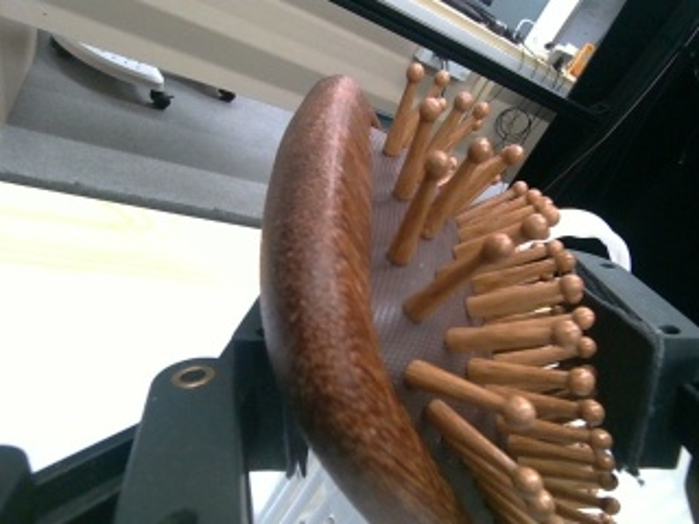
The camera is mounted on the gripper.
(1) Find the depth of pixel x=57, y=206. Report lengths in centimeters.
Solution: 30.2 cm
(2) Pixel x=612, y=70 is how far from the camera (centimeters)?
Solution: 114.6 cm
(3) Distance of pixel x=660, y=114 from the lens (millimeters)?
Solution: 1163 mm
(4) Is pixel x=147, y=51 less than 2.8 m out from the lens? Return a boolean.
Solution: true
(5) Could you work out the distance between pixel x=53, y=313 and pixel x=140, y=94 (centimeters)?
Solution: 171.2 cm
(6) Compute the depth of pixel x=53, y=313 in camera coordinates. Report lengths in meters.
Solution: 0.228 m
